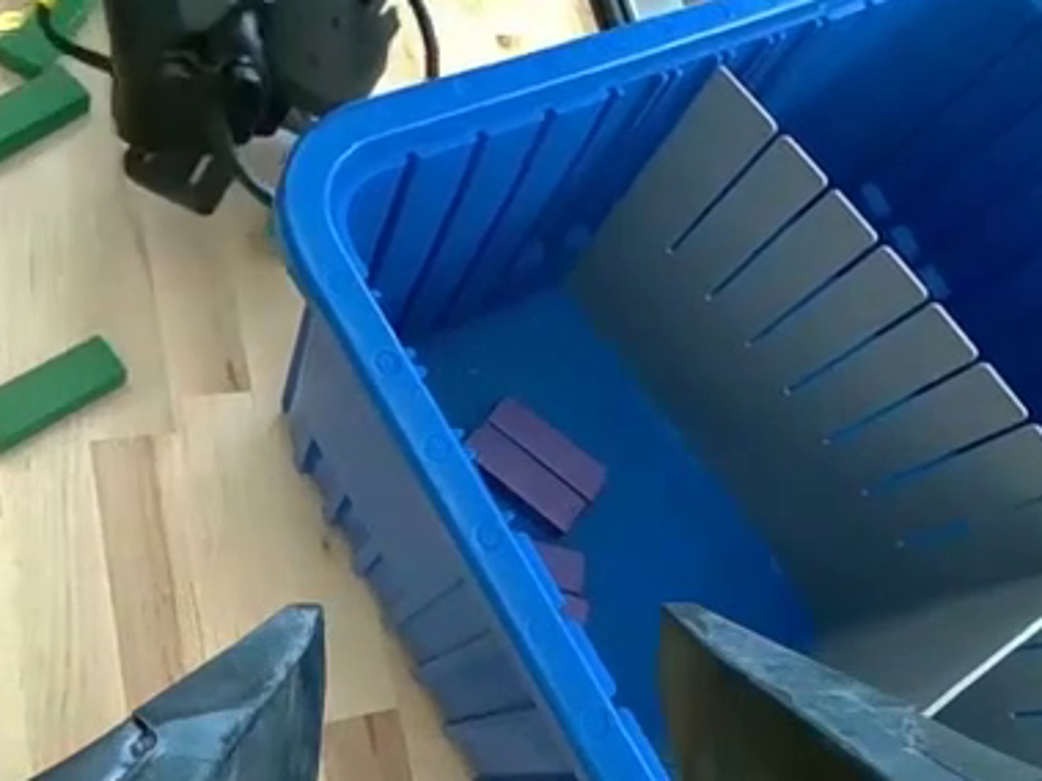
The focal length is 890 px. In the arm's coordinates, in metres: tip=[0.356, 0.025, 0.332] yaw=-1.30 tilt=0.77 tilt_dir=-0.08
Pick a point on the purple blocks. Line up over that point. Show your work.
Purple blocks: pixel (529, 471)
Going straight down, the gripper lands at: (199, 763)
Gap right in the image: about 0.170 m
Gap up in the image: about 0.163 m
Image right, in the arm's axes = (cos(yaw), sin(yaw)) = (cos(-1.30), sin(-1.30)) = (0.267, -0.964)
Image up, in the arm's axes = (-sin(yaw), cos(yaw)) = (0.964, 0.267)
Move = gap right * image right + gap up * image up = 0.170 * (0.267, -0.964) + 0.163 * (0.964, 0.267) = (0.203, -0.120) m
New position = tip + move = (0.356, 0.025) + (0.203, -0.120) = (0.559, -0.095) m
Distance to move = sqrt(0.203^2 + (-0.120)^2) = 0.236 m
Lined up already (within 0.02 m)? 0.236 >= 0.02, so no
